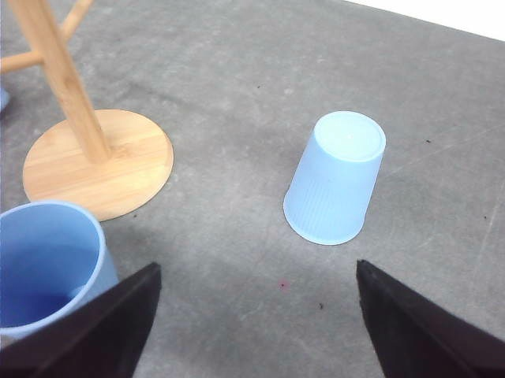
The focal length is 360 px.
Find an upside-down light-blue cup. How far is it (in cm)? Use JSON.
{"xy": [336, 179], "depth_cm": 28.1}
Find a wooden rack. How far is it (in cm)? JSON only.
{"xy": [63, 87], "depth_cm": 28.7}
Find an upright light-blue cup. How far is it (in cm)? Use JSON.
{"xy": [47, 264], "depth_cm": 26.4}
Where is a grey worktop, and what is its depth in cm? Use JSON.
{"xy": [236, 71], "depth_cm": 49.5}
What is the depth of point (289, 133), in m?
0.430
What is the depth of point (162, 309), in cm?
30.0
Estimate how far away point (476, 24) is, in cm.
58.1
